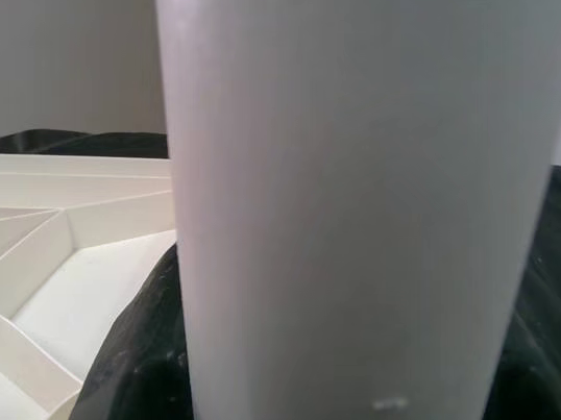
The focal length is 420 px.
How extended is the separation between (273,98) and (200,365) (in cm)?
3.7

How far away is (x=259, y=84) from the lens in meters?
0.045

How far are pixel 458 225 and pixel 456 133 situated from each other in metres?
0.012

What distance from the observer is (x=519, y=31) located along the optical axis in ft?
0.143

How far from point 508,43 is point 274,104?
25 millimetres

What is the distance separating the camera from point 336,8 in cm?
4.0

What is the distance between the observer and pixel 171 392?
0.058 meters

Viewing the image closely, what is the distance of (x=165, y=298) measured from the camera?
2.62 inches

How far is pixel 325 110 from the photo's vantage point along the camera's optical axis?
44mm

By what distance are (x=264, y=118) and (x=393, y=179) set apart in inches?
0.62

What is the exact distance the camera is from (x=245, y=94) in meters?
0.046

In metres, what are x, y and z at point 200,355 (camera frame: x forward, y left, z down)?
(0.058, 0.011, 0.020)

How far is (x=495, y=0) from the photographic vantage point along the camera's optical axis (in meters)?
0.041

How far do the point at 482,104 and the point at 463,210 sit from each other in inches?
0.49

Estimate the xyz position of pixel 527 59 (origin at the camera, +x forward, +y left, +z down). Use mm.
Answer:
(45, -27, -16)

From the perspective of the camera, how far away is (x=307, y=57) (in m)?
0.042

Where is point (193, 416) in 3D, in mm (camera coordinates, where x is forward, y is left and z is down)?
(61, 13, 30)
